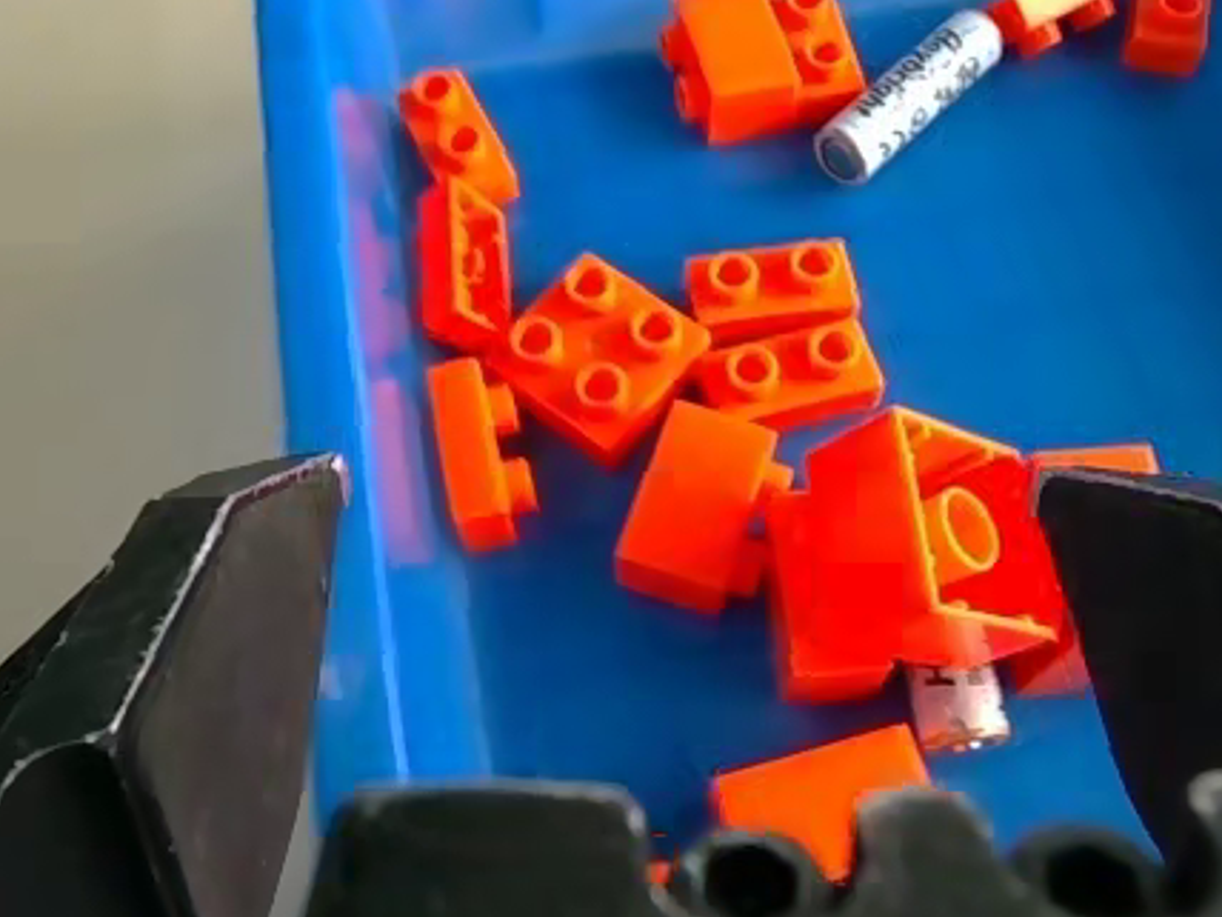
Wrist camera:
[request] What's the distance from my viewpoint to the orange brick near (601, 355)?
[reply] 19.8cm
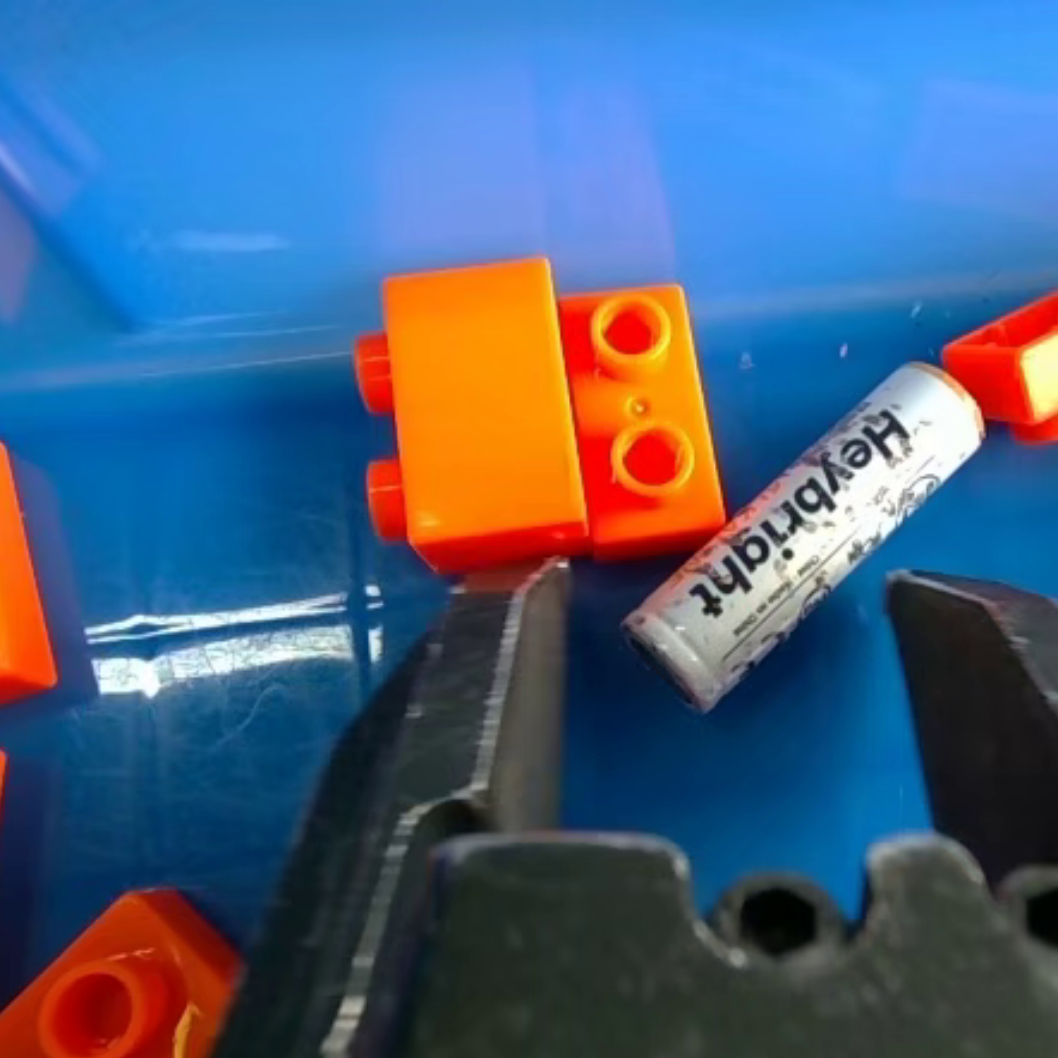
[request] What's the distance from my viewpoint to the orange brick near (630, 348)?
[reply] 10.7cm
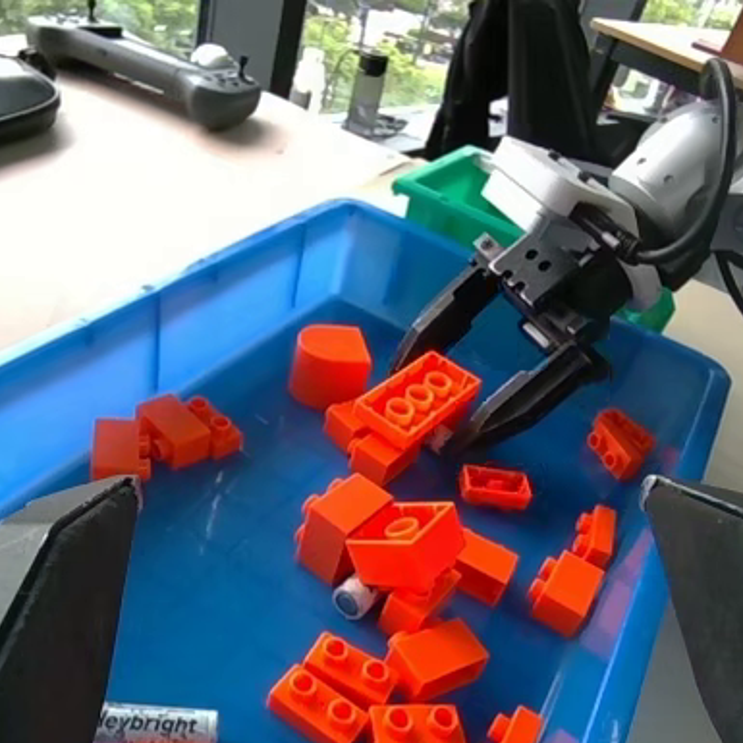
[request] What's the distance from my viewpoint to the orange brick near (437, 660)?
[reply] 25.0cm
